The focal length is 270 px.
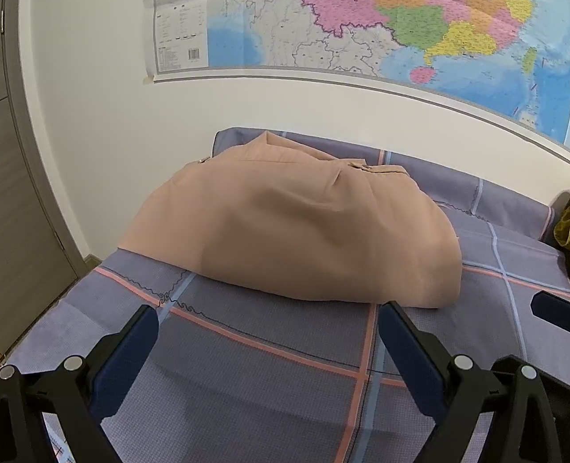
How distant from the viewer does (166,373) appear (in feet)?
0.516

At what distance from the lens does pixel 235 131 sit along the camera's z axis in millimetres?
454

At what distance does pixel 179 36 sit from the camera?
1.276 feet

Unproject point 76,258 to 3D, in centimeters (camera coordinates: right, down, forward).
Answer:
(-104.8, 14.4, 108.3)

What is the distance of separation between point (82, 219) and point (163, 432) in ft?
4.032

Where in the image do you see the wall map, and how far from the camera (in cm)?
(355, 4), 27.6 cm

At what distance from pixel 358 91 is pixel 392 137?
86mm

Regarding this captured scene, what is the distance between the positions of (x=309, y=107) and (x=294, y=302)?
1.028 feet

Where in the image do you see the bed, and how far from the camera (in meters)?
(222, 390), 0.154 meters

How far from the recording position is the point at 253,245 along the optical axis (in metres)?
0.224

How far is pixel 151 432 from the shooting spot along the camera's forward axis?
0.122 metres

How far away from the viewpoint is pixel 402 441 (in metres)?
0.125

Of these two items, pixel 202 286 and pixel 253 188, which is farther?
pixel 253 188

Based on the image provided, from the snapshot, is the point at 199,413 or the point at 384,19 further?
the point at 384,19

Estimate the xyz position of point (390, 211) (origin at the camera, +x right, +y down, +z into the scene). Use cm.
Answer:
(10.2, -1.9, 24.8)

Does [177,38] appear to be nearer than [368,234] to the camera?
No

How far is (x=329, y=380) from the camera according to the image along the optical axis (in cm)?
16.4

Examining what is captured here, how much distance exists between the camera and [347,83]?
355mm

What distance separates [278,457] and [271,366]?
0.218 ft
